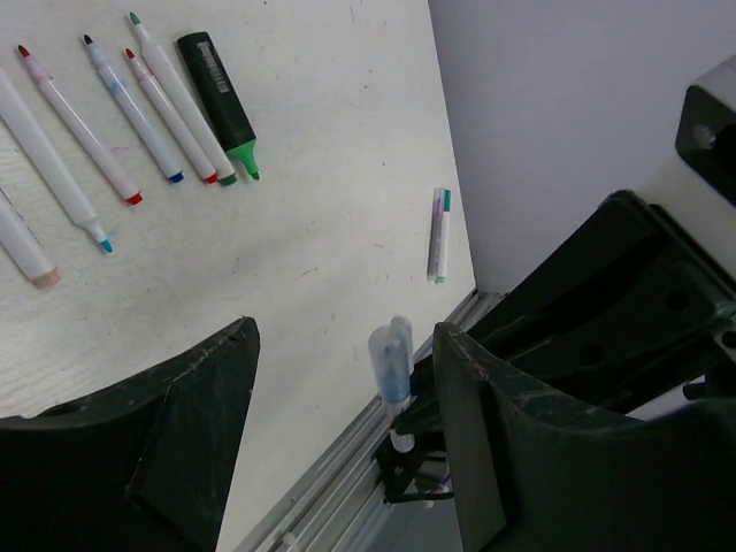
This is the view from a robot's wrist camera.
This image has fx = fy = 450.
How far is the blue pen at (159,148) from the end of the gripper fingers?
Around 0.19 metres.

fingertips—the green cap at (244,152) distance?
Around 0.21 metres.

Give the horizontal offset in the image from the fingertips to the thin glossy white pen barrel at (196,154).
0.10 metres left.

